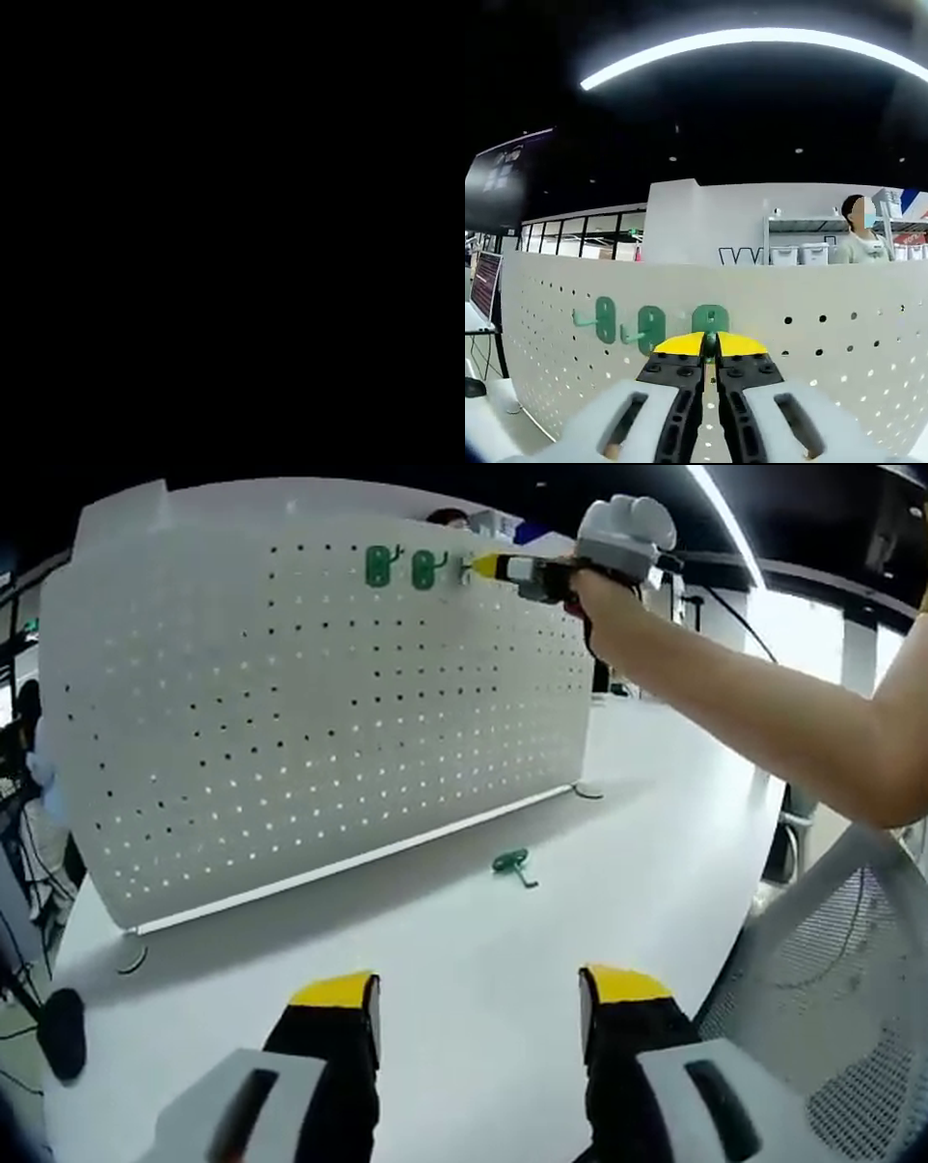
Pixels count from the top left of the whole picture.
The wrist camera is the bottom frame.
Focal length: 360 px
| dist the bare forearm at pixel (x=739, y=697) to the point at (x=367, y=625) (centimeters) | 31.9 |
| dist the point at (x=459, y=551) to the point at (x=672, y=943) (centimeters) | 45.5 |
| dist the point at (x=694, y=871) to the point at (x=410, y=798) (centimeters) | 36.2 |
